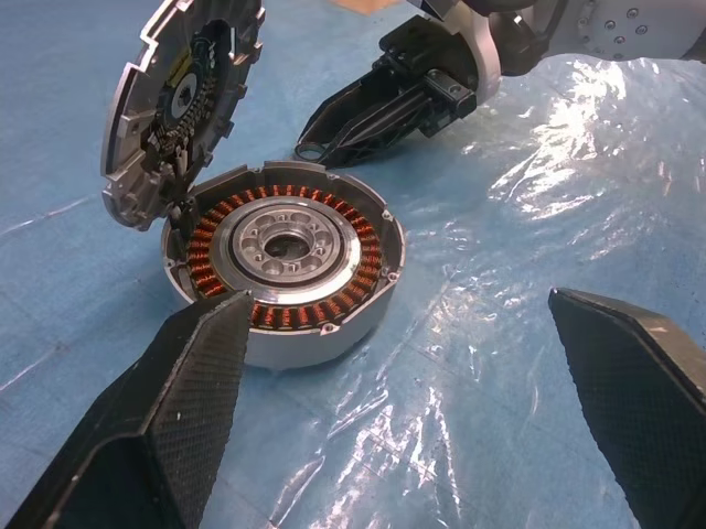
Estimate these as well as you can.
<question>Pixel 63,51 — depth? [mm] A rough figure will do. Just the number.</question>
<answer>306</answer>
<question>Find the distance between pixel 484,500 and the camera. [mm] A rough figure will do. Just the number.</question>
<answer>146</answer>
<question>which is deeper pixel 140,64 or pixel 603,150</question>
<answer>pixel 603,150</answer>
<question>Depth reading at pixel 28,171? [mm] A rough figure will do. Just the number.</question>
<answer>220</answer>
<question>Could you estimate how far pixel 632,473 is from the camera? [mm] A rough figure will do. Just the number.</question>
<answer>71</answer>
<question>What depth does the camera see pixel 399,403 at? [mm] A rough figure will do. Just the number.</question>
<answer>164</answer>
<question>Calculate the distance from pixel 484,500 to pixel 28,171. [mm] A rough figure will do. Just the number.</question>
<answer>261</answer>
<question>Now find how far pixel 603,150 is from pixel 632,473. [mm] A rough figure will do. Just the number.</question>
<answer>304</answer>
